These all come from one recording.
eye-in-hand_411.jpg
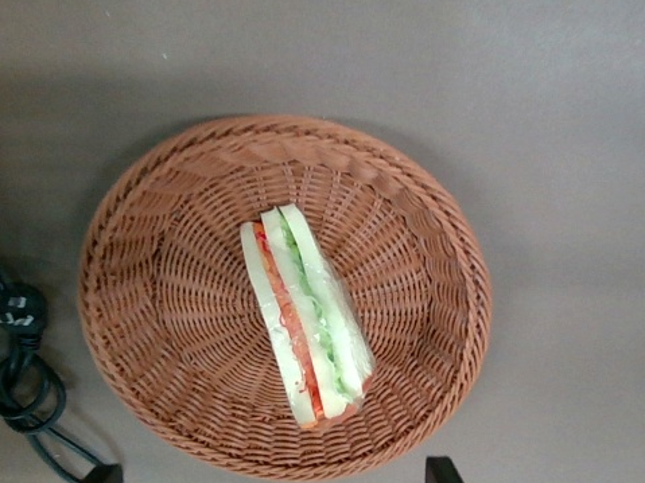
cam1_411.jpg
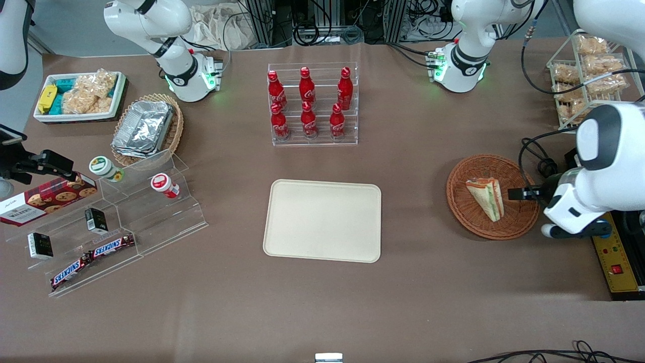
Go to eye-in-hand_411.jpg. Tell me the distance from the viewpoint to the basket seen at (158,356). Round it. Around 42 cm
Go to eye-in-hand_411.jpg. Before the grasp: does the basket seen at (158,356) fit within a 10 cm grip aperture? No
